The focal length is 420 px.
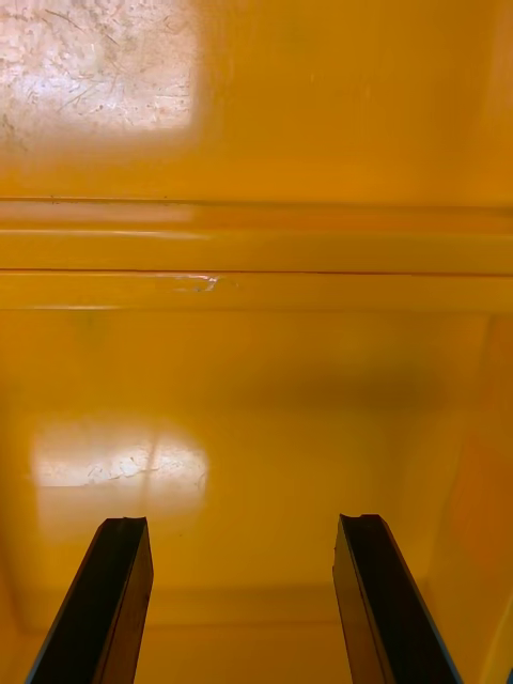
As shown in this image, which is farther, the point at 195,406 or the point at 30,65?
the point at 195,406

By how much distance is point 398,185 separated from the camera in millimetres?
206

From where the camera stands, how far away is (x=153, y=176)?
200mm

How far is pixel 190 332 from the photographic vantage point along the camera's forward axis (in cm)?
22.9

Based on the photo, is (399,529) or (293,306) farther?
(399,529)

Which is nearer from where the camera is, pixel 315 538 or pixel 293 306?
pixel 293 306

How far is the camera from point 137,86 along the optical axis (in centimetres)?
18.6

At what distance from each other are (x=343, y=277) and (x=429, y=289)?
3.3 centimetres

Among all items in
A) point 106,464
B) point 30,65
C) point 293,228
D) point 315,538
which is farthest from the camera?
point 315,538

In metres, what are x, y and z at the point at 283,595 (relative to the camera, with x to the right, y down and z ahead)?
(0.027, 0.193, 0.304)

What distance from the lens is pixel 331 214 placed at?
0.20 metres

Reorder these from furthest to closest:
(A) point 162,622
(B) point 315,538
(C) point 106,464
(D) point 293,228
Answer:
(A) point 162,622
(B) point 315,538
(C) point 106,464
(D) point 293,228

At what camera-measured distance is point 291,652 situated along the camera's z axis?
303 millimetres

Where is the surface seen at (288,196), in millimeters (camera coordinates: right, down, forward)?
(20, -66, 206)

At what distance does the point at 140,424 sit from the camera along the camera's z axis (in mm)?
248

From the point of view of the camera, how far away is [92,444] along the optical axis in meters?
0.25

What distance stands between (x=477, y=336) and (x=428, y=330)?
29mm

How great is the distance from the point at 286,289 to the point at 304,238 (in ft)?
0.06

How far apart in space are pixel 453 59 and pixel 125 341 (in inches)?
8.23

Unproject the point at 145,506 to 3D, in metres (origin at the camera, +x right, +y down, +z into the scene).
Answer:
(-0.065, 0.112, 0.269)

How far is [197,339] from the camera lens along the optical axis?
231 mm

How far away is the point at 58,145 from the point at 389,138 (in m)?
0.16

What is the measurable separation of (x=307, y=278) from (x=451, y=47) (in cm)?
13.1
